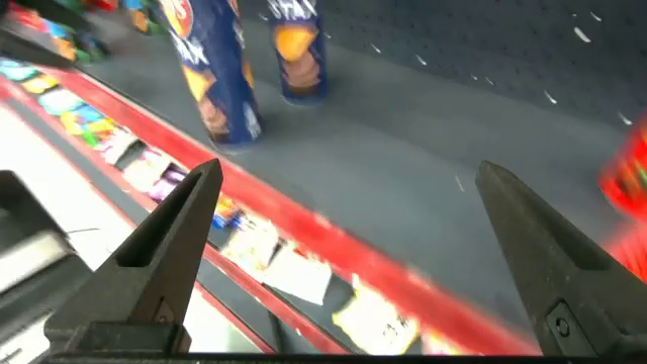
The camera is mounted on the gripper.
[request] what's the real distance the spot at pixel (289, 202) to the spot at pixel (380, 122)
Measure in inches. Leave out the unit.
[reply] 6.1
[request] Guess how far the spot at pixel (493, 246) is from the lens. Measure in inches. Leave out the unit.
[reply] 11.1
[request] Quick check: how far is the spot at pixel (43, 296) from the spot at pixel (512, 28) (inches)? Leave out the unit.
[reply] 24.7
[request] Straight-line distance, the spot at pixel (493, 246) to the spot at pixel (315, 310) (inches)? Leave out the unit.
[reply] 18.1
[request] Give me the range from the camera to the spot at pixel (528, 159). Measure in inches. Leave out the unit.
[reply] 13.7
[request] Is the camera closer to the spot at pixel (289, 202) than to the spot at pixel (43, 296)?
[reply] Yes
[request] How far off is the spot at pixel (380, 122) from whoever took this picture (inches)? Leave out the unit.
[reply] 15.7
